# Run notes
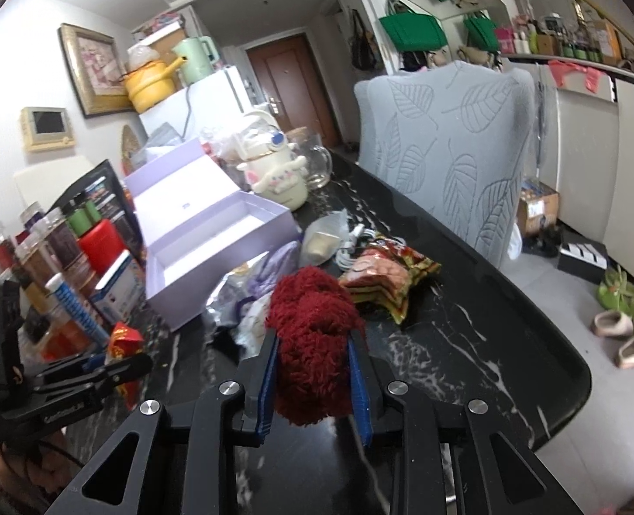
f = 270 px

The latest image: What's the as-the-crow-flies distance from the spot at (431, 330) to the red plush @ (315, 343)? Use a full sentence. The vector from the spot at (431, 330) to the red plush @ (315, 343) has a length of 5.4 in.
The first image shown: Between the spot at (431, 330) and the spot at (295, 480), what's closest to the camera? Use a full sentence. Between the spot at (431, 330) and the spot at (295, 480), the lens is nearest to the spot at (295, 480).
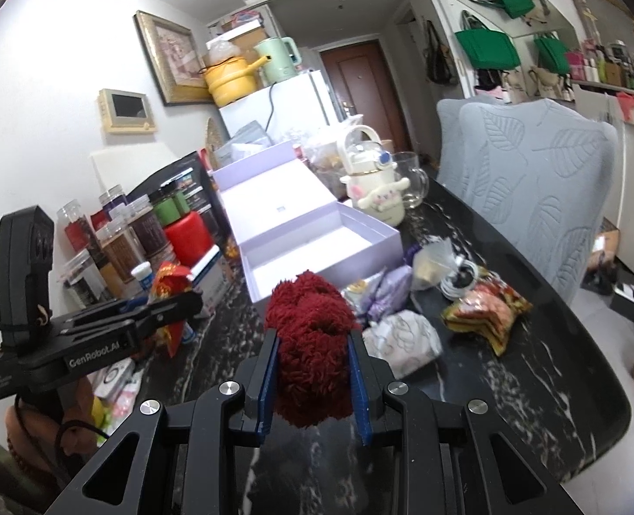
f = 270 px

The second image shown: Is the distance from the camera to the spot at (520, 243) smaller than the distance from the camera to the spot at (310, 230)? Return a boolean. true
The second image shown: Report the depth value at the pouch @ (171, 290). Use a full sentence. Seen from the camera, the pouch @ (171, 290) lies at a depth of 7.0 in.
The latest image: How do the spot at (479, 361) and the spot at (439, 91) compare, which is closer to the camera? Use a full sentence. In the depth comparison of the spot at (479, 361) and the spot at (439, 91), the closer one is the spot at (479, 361).
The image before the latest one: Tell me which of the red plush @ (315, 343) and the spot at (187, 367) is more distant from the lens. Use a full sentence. Between the red plush @ (315, 343) and the spot at (187, 367), the greater distance from the camera belongs to the spot at (187, 367).
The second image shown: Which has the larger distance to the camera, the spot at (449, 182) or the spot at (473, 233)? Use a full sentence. Checking the spot at (449, 182) against the spot at (473, 233), the farther from the camera turns out to be the spot at (449, 182).
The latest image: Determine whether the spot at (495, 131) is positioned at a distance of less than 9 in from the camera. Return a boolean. false
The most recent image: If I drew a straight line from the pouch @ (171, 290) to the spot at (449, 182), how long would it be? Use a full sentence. distance from the pouch @ (171, 290) to the spot at (449, 182) is roughly 41.2 in
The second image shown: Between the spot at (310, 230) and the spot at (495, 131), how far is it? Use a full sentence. The distance separating the spot at (495, 131) and the spot at (310, 230) is roughly 18.7 in.
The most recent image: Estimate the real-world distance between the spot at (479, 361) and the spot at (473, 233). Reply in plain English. Straight-line distance, the spot at (479, 361) to the spot at (473, 233): 10.1 in.
